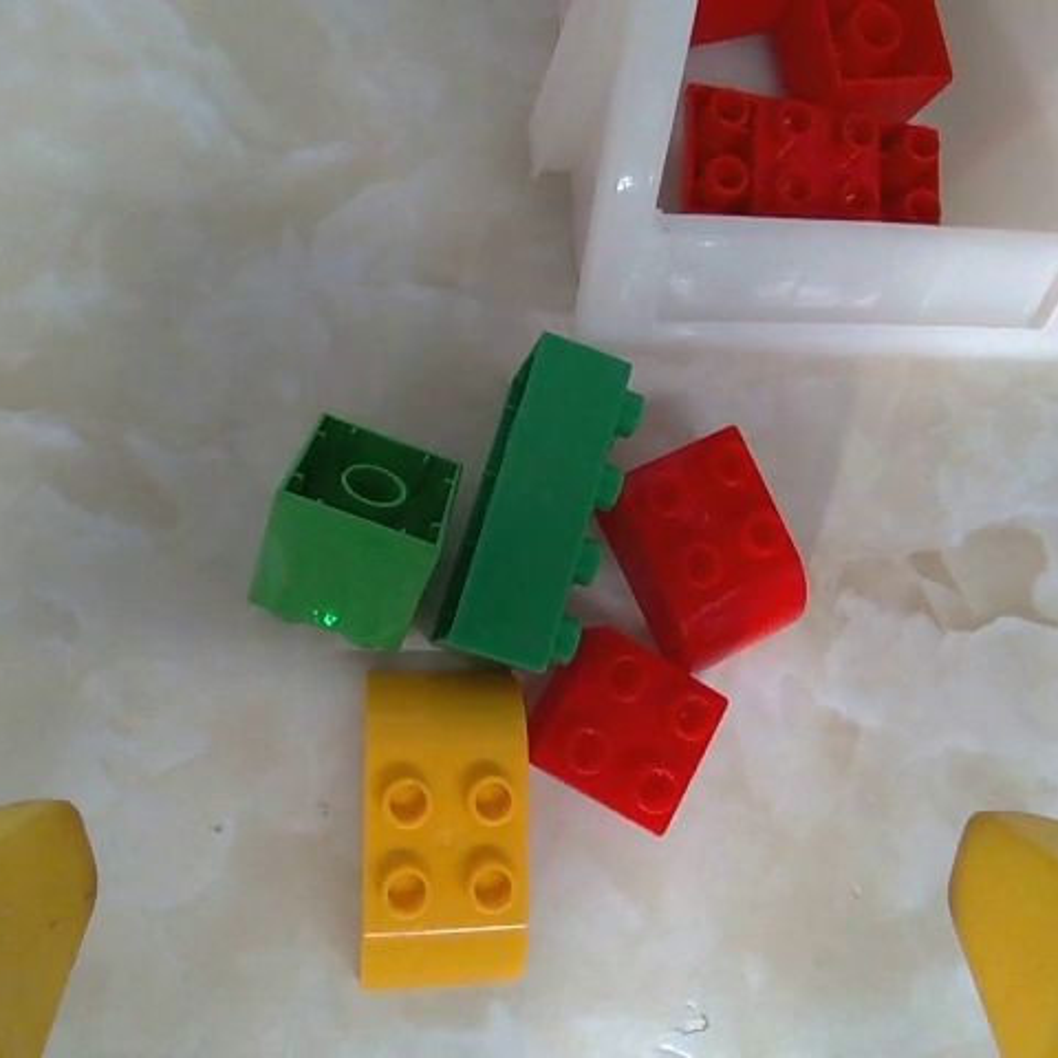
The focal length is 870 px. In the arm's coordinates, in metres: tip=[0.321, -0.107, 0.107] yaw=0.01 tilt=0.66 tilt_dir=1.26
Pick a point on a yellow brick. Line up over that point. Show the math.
Yellow brick: pixel (448, 750)
Spot straight below the gripper: (427, 780)
Offset right in the image ≈ 0.004 m
Offset up in the image ≈ 0.006 m
Image right, in the arm's axes = (cos(yaw), sin(yaw)) = (cos(0.01), sin(0.01)) = (1.000, 0.010)
Image up, in the arm's axes = (-sin(yaw), cos(yaw)) = (-0.010, 1.000)
Move = offset right * image right + offset up * image up = 0.004 * (1.000, 0.010) + 0.006 * (-0.010, 1.000) = (0.004, 0.006) m
Goal = tip + move = (0.321, -0.107) + (0.004, 0.006) = (0.325, -0.101) m
Length of the move = sqrt(0.004^2 + 0.006^2) = 0.007 m
Lined up to begin with (within 0.02 m)? 0.007 < 0.02, so yes
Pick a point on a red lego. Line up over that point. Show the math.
Red lego: pixel (624, 721)
Spot straight below the gripper: (427, 780)
Offset right in the image ≈ 0.039 m
Offset up in the image ≈ 0.011 m
Image right, in the arm's axes = (cos(yaw), sin(yaw)) = (cos(0.01), sin(0.01)) = (1.000, 0.010)
Image up, in the arm's axes = (-sin(yaw), cos(yaw)) = (-0.010, 1.000)
Move = offset right * image right + offset up * image up = 0.039 * (1.000, 0.010) + 0.011 * (-0.010, 1.000) = (0.039, 0.011) m
Goal = tip + move = (0.321, -0.107) + (0.039, 0.011) = (0.360, -0.096) m
Length of the move = sqrt(0.039^2 + 0.011^2) = 0.041 m
Lined up to begin with (within 0.02 m)? 0.041 >= 0.02, so no
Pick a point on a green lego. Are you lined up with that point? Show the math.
Green lego: pixel (355, 534)
Spot straight below the gripper: (427, 780)
Offset right in the image ≈ -0.016 m
Offset up in the image ≈ 0.045 m
Image right, in the arm's axes = (cos(yaw), sin(yaw)) = (cos(0.01), sin(0.01)) = (1.000, 0.010)
Image up, in the arm's axes = (-sin(yaw), cos(yaw)) = (-0.010, 1.000)
Move = offset right * image right + offset up * image up = -0.016 * (1.000, 0.010) + 0.045 * (-0.010, 1.000) = (-0.016, 0.045) m
Goal = tip + move = (0.321, -0.107) + (-0.016, 0.045) = (0.305, -0.062) m
Length of the move = sqrt((-0.016)^2 + 0.045^2) = 0.048 m
Lined up (within 0.02 m)? 0.048 >= 0.02, so no
